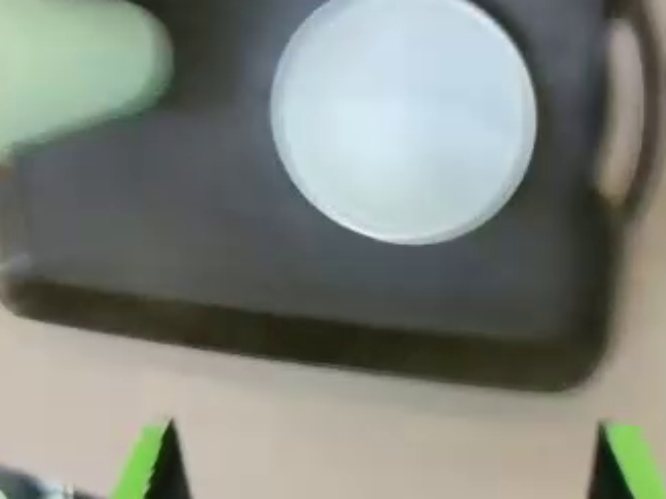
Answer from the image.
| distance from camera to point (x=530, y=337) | 0.377m. |
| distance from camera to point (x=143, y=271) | 0.450m. |
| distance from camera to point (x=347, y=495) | 0.453m. |
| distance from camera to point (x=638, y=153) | 0.308m. |
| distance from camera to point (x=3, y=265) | 0.487m. |
